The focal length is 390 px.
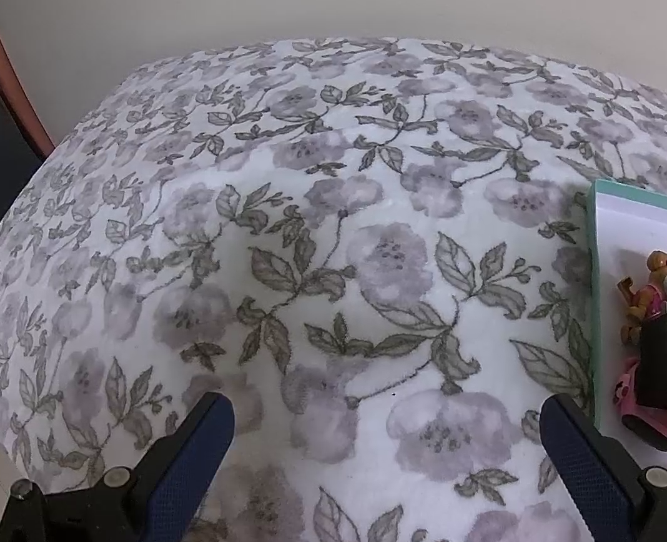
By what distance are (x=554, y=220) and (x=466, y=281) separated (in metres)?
0.097

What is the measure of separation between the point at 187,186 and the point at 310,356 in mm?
241

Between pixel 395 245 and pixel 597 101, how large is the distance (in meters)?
0.330

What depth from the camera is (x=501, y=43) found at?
1.429 ft

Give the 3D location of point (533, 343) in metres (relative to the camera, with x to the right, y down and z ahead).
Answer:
(0.129, 0.047, 0.222)

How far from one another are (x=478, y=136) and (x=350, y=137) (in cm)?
12.5

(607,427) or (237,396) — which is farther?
(237,396)

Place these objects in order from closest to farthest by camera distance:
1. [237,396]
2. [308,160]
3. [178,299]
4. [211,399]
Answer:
[211,399] < [237,396] < [178,299] < [308,160]

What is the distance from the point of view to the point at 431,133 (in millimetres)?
349

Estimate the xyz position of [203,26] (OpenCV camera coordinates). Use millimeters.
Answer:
(-269, -474, 610)

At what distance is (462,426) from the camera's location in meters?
0.205

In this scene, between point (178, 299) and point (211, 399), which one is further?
point (178, 299)

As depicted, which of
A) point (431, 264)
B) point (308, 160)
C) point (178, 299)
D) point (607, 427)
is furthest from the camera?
point (308, 160)

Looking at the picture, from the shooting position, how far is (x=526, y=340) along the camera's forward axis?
0.736ft

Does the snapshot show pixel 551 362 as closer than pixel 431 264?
Yes

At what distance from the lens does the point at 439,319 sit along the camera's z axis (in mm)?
246

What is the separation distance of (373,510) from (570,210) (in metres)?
0.270

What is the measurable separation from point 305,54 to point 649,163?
19.02 inches

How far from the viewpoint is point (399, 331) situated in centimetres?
24.8

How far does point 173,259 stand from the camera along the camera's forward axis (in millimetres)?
329

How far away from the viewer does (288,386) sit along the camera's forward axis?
242 mm

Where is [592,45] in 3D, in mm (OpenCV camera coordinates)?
(340, -320, 368)

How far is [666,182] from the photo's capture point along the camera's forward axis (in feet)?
0.866
